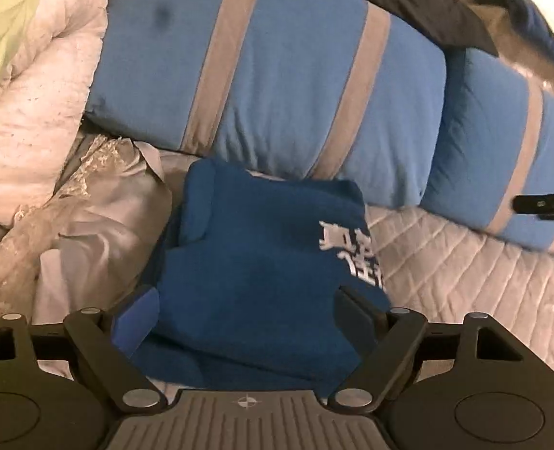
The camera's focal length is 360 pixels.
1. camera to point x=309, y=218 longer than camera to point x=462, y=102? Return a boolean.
false
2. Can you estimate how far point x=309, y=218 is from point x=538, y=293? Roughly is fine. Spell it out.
fifty centimetres
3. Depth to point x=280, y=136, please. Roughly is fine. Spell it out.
forty-nine centimetres
